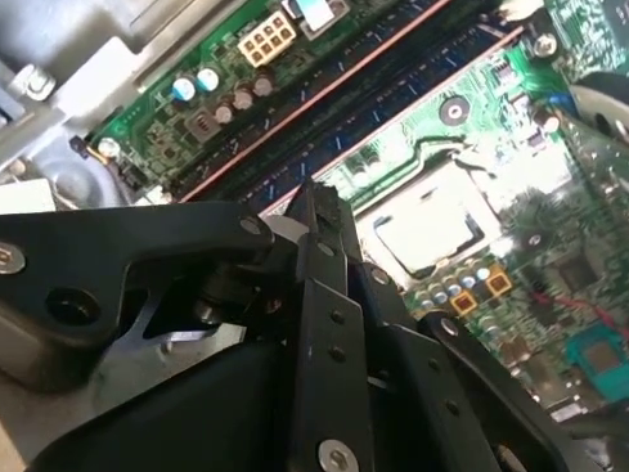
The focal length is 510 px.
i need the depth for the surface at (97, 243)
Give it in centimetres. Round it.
around 8 centimetres
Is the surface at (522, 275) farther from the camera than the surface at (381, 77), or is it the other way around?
the surface at (522, 275)
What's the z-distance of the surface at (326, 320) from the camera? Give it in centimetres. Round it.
around 9 centimetres
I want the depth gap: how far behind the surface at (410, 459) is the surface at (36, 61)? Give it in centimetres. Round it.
around 12 centimetres
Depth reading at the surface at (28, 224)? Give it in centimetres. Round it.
around 8 centimetres
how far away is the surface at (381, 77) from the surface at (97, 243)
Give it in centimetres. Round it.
around 14 centimetres
